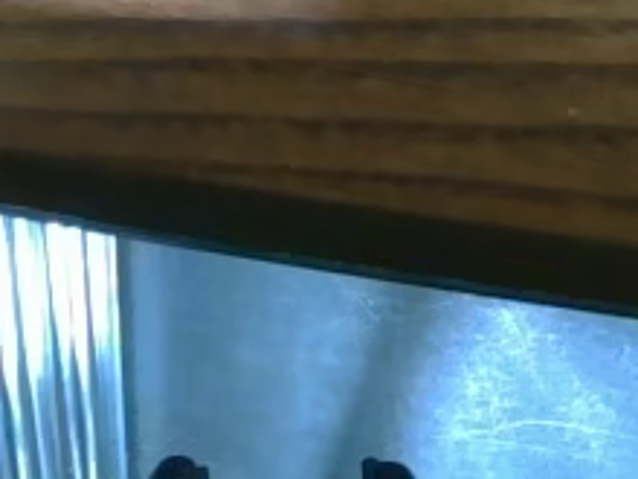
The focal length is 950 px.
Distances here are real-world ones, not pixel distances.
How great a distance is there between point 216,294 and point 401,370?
0.035 metres

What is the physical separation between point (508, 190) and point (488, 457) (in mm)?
48

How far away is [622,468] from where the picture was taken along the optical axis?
15.9cm

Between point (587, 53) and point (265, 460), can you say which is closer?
point (587, 53)

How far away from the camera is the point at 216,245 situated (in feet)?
0.404

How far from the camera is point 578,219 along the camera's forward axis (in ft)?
0.486

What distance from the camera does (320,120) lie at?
15.5 centimetres

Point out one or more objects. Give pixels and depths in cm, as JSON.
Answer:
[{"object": "tray floor", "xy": [523, 393], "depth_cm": 16.0}]

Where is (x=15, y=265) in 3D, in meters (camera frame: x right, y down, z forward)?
(-0.057, 0.005, 0.177)

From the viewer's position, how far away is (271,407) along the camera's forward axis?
6.82 inches

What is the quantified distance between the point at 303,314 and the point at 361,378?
1.5cm

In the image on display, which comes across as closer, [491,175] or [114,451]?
[491,175]

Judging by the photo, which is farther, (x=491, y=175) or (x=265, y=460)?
(x=265, y=460)

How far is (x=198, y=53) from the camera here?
0.157m

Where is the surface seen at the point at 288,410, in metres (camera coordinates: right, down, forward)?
(-0.006, 0.031, 0.172)

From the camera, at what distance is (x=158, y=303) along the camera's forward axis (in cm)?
17.2

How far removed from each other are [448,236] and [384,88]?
25mm

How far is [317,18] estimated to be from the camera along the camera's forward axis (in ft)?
0.493
